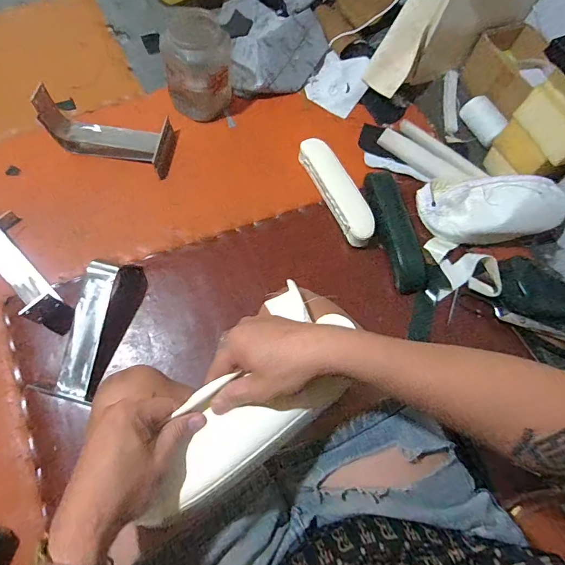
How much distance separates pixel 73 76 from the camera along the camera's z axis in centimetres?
98.4

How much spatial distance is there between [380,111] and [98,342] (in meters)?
0.920

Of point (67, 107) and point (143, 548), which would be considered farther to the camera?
point (67, 107)

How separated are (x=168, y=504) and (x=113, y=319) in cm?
46.0

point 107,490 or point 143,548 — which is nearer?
point 107,490

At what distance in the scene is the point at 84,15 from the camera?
42.62 inches

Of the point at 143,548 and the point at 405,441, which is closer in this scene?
the point at 143,548

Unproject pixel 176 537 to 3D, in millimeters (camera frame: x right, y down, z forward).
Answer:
(-110, 257, 402)

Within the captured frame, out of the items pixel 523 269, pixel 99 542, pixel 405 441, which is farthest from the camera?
pixel 523 269

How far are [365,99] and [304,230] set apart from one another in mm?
458

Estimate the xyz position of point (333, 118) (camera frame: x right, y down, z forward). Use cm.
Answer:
(13.1, -44.0, 99.0)

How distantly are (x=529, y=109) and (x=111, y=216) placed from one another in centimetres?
94.7

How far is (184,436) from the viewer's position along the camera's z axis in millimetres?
370

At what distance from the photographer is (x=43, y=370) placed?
72.1 centimetres

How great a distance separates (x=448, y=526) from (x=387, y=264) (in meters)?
0.511

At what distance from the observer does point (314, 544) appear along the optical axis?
420mm

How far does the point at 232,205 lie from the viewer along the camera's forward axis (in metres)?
0.916

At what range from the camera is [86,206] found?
2.823 ft

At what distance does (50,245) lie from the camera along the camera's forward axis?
809mm

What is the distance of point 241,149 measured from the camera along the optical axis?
0.960 m

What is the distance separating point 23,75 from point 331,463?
1226 mm

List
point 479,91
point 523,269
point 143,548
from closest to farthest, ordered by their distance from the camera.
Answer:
point 143,548
point 523,269
point 479,91

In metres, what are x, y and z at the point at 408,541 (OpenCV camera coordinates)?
(0.121, 0.253, 0.412)
